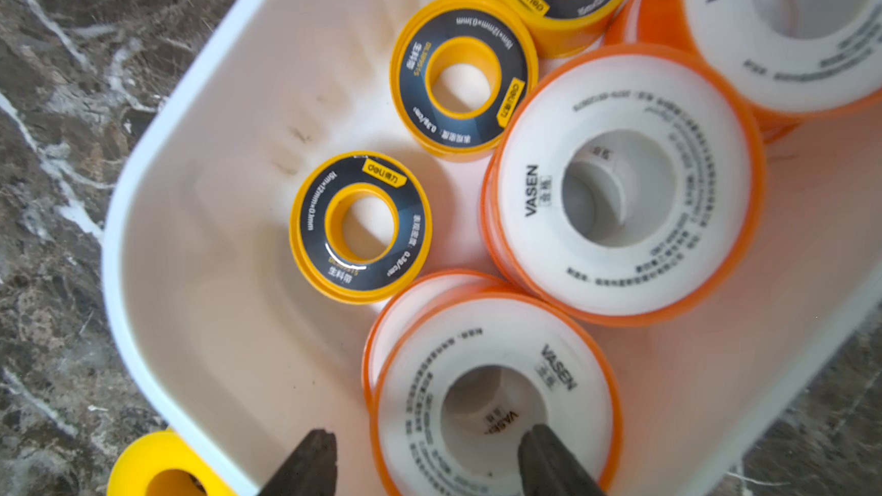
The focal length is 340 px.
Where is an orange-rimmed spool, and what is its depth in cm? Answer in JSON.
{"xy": [564, 422], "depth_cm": 9.9}
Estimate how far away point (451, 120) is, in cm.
13.1
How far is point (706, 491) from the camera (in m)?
0.083
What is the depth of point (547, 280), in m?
0.099
